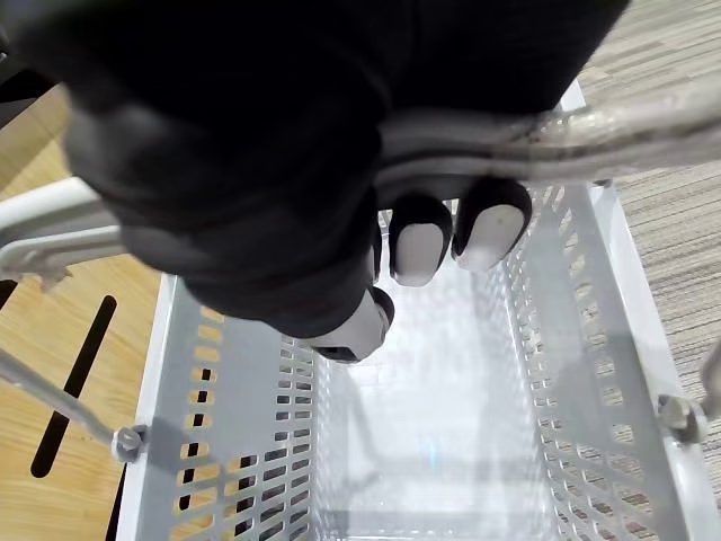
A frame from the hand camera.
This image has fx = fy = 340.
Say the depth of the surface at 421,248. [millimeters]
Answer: ~93 millimeters
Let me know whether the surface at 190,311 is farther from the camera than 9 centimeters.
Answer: Yes
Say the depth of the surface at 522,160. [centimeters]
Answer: ~6.9 centimeters
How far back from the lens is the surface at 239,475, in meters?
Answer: ~0.234 meters
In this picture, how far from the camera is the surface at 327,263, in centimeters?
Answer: ~6.2 centimeters
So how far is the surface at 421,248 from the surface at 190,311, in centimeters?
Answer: ~16.7 centimeters
